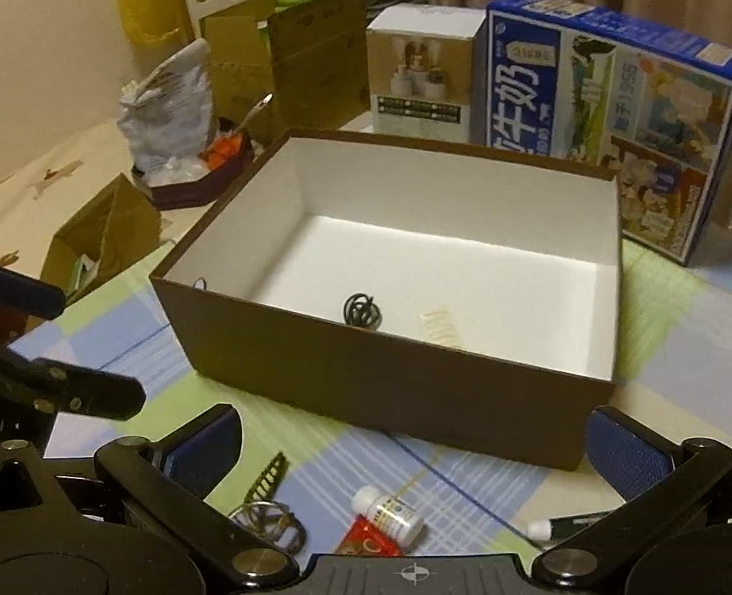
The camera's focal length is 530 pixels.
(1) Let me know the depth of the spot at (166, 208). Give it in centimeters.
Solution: 116
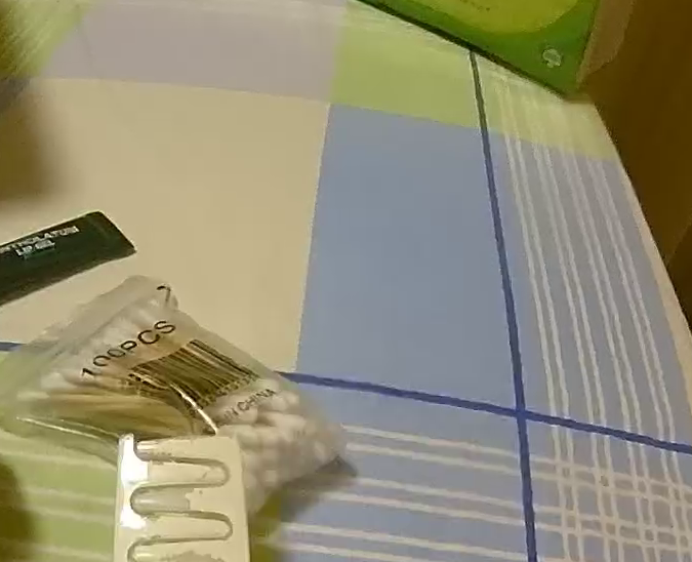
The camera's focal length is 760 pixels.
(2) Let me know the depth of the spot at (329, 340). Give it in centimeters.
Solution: 25
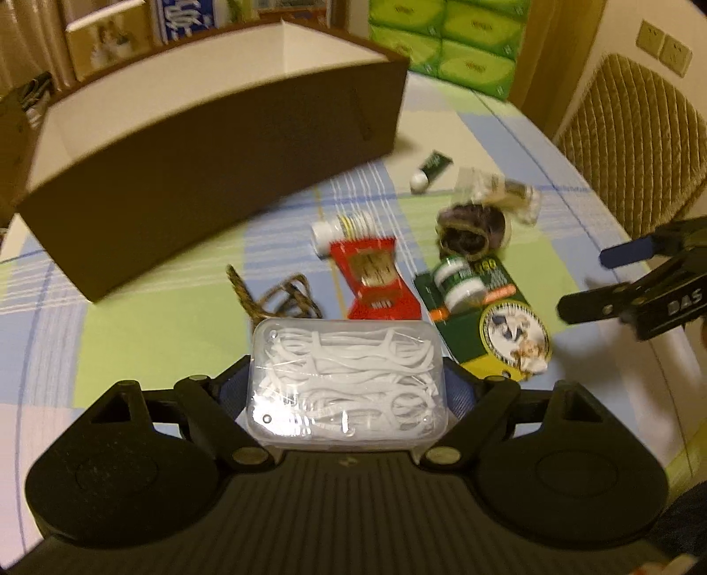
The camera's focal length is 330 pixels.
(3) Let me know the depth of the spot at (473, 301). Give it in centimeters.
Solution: 22
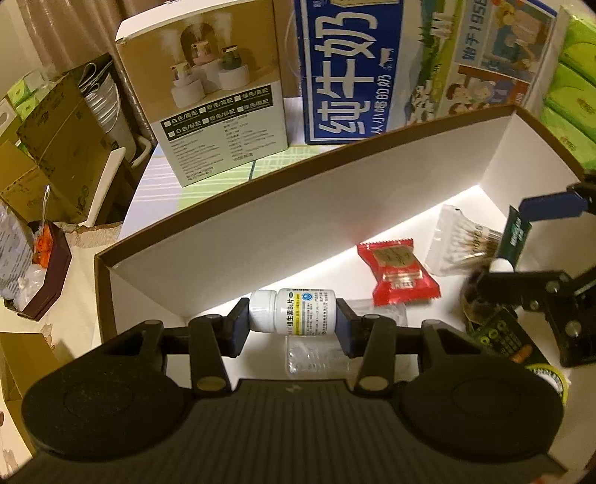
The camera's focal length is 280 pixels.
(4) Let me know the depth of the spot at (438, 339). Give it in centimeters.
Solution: 8
